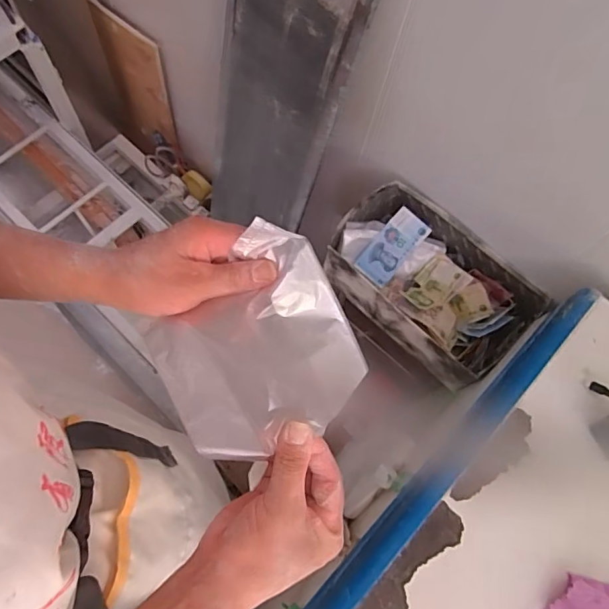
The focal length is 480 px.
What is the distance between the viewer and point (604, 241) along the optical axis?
72.8 centimetres

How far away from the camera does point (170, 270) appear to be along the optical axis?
1.174 ft

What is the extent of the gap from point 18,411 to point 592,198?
759mm

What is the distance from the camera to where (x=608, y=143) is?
682mm

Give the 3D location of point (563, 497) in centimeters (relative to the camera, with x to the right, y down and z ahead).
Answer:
(31.0, 23.4, 59.2)

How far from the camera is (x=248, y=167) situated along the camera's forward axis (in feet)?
3.885

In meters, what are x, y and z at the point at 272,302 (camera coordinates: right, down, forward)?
(-0.026, -0.001, 0.372)

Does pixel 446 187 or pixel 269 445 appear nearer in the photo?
pixel 269 445

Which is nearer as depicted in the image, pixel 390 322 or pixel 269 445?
pixel 269 445

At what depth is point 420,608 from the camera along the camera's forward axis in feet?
1.793

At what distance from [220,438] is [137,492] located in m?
0.153

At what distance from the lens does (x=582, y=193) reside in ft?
2.421

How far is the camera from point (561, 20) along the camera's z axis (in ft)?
2.145

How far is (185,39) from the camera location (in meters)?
1.167

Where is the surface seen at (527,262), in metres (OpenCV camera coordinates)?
(0.377, -0.068, 0.864)

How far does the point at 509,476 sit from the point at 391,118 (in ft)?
2.087

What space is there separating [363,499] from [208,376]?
487mm

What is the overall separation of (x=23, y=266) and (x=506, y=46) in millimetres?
686

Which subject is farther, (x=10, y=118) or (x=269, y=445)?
(x=10, y=118)

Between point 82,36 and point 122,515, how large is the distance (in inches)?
54.71

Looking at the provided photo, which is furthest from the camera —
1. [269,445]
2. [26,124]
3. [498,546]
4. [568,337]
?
[26,124]

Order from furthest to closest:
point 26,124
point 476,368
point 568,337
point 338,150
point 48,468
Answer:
1. point 26,124
2. point 338,150
3. point 476,368
4. point 568,337
5. point 48,468

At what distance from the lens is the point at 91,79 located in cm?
147.3
